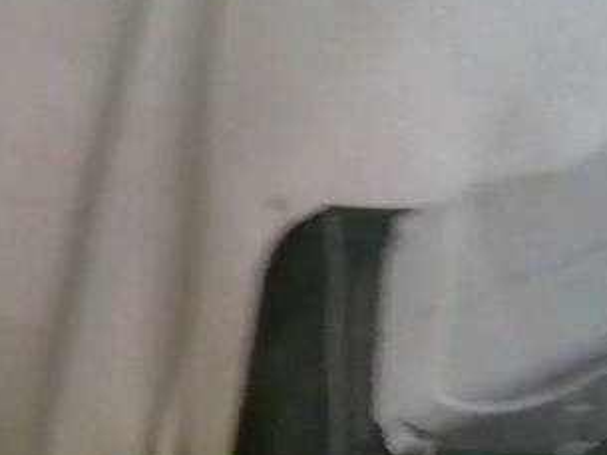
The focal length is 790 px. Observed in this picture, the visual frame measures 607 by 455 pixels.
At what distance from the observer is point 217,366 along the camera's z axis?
4.17 inches

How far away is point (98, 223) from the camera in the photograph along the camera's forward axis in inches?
3.69

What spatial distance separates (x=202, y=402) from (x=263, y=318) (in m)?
0.015

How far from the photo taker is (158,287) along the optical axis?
10.0 cm

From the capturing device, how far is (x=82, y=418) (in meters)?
0.094

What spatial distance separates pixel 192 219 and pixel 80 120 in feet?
0.070

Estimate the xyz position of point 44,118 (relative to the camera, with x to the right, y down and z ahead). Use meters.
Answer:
(-0.029, -0.012, 0.086)

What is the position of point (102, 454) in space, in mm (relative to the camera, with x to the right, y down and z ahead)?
(-25, 29, 96)

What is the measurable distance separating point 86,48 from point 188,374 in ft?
0.145

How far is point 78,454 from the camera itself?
93 millimetres

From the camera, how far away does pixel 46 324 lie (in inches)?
3.51

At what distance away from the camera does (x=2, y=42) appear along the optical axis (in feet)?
0.269

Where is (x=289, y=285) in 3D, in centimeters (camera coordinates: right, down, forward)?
(-0.2, 0.8, 11.3)

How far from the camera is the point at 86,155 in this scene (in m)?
0.090

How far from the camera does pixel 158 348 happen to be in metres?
0.101
